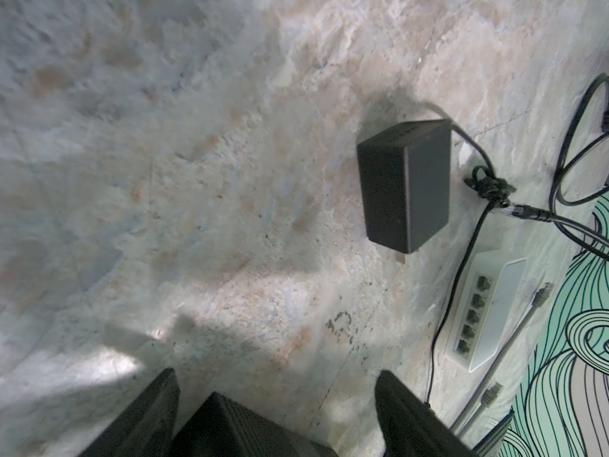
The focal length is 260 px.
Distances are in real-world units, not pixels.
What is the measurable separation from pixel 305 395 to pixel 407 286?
9.6cm

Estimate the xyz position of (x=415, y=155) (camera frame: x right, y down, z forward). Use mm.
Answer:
(44, -27, 110)

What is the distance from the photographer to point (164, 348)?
88 millimetres

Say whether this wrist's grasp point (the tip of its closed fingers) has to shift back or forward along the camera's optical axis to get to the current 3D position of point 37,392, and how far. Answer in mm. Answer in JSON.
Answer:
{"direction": "back", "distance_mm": 26}

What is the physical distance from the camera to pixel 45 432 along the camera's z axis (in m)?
0.07

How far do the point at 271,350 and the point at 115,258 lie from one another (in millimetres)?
79

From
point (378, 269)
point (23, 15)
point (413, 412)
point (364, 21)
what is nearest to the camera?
point (23, 15)

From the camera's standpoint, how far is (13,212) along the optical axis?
56 millimetres

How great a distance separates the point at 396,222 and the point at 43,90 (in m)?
0.13

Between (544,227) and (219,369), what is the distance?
1.426ft

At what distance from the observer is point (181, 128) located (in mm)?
76

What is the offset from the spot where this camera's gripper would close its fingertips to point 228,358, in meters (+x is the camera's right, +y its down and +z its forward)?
(-0.022, 0.000, 0.014)

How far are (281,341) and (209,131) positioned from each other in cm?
9.3

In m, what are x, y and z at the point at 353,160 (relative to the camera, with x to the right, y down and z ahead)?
(0.022, -0.029, 0.124)

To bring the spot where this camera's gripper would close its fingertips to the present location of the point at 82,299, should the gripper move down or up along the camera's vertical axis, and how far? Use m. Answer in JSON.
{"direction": "up", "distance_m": 0.033}

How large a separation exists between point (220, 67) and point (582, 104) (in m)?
0.41

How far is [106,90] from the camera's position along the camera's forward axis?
62mm

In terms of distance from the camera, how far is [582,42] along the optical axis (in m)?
0.27

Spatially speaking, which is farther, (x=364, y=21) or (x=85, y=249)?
(x=364, y=21)

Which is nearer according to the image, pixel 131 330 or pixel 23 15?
pixel 23 15

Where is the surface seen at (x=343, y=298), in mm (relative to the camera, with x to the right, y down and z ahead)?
(21, 37, 146)

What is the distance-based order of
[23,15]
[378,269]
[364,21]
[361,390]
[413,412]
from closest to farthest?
1. [23,15]
2. [413,412]
3. [364,21]
4. [378,269]
5. [361,390]

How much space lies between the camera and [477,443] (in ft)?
1.62

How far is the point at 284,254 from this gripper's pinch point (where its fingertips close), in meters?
0.05

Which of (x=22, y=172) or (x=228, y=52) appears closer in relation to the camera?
(x=22, y=172)

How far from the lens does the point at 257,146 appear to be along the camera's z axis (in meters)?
0.09

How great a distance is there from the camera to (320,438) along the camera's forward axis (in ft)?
0.55
